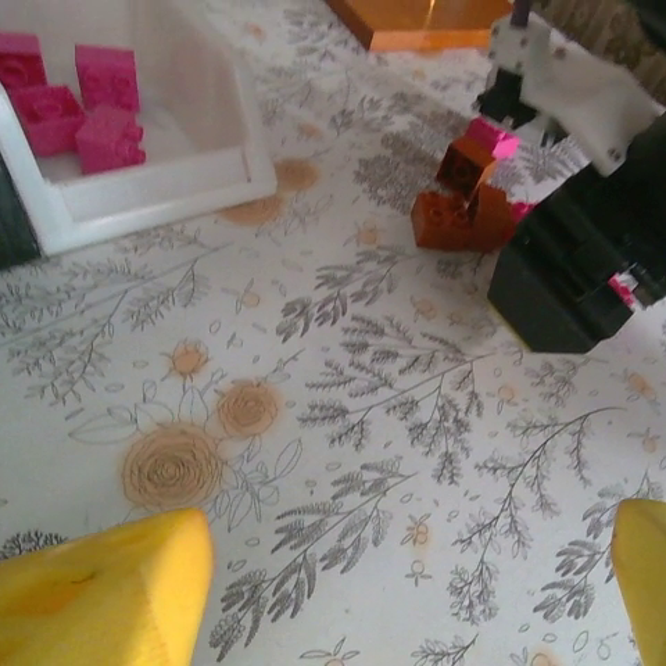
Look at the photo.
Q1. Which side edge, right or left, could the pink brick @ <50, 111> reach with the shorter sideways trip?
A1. left

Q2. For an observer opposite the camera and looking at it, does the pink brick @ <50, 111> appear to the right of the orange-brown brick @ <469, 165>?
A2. yes

